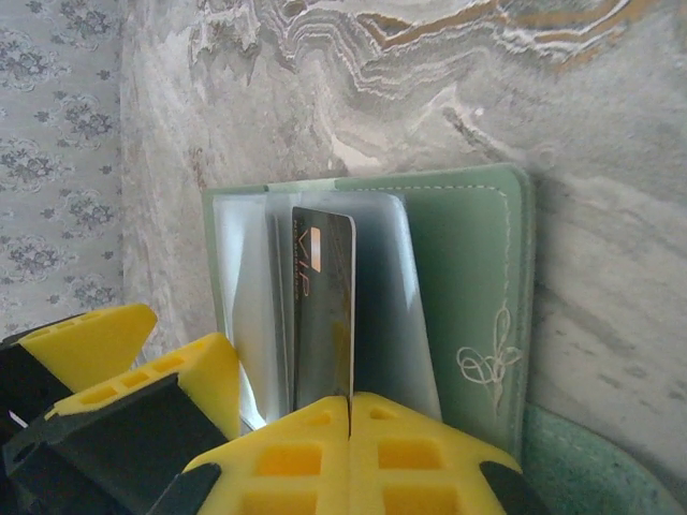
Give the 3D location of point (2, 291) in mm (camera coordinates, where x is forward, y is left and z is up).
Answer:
(516, 426, -41)

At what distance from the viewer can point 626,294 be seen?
61mm

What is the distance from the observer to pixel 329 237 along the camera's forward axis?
9.7cm

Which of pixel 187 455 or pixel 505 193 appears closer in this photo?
pixel 505 193

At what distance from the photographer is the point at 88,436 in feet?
0.388

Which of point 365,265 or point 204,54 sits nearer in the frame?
point 365,265

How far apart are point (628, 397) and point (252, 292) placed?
0.120 m

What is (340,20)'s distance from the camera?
116mm

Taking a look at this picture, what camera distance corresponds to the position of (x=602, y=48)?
62 millimetres

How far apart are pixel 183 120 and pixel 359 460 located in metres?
0.247

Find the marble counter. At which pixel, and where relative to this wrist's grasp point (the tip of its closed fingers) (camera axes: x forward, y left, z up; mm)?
[601,140], offset (-31, -38, 53)

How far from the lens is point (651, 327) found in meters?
0.059

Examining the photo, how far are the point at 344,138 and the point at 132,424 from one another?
10.7 centimetres

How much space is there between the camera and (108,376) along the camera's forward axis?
23.2 cm

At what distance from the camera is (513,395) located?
7.4 cm

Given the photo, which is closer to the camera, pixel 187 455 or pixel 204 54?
pixel 187 455

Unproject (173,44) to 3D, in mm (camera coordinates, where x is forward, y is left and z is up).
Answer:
(269, 111, 139)

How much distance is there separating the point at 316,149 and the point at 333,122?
12 mm
